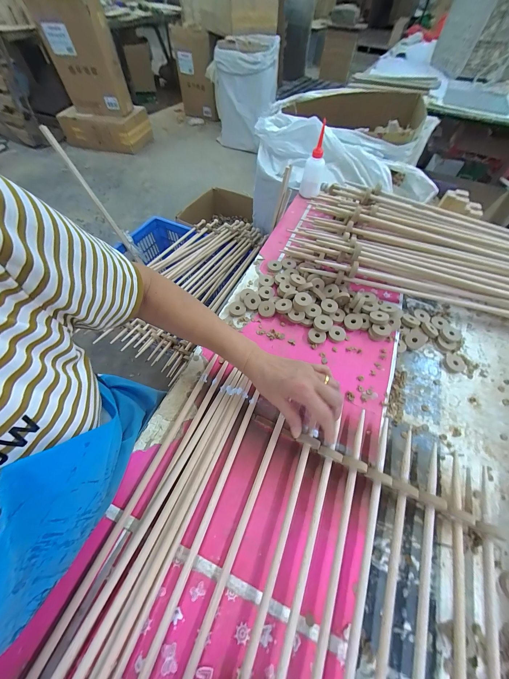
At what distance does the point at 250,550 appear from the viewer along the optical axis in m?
0.300

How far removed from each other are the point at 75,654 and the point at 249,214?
5.091ft

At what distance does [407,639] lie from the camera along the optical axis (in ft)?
0.875

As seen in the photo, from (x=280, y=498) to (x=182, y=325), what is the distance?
0.945ft

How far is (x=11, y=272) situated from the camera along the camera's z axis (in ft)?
0.555

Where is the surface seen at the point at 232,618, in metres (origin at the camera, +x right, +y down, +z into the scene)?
(-0.025, 0.324, 0.269)

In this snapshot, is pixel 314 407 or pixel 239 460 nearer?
pixel 314 407

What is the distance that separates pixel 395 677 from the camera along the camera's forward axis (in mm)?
252

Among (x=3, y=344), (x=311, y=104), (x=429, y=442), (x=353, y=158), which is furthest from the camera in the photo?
(x=311, y=104)

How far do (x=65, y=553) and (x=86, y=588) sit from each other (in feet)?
0.368

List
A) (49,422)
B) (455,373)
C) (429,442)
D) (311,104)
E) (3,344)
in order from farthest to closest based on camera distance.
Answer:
1. (311,104)
2. (455,373)
3. (429,442)
4. (49,422)
5. (3,344)

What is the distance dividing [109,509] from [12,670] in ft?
0.484

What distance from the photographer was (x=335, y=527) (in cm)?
31.8

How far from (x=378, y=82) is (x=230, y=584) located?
2.011 meters

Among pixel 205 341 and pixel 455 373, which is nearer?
pixel 205 341

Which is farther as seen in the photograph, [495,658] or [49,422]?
[495,658]

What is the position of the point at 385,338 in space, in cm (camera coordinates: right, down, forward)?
(26.0, -0.1, 45.8)

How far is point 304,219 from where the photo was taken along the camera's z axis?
644 mm

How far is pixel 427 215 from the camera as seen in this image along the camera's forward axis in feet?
1.727

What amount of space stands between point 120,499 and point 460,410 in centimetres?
55.9

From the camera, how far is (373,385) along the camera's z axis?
0.416 meters

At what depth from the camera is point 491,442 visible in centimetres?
37.8

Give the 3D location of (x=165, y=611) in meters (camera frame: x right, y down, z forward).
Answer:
(-0.103, 0.315, 0.268)
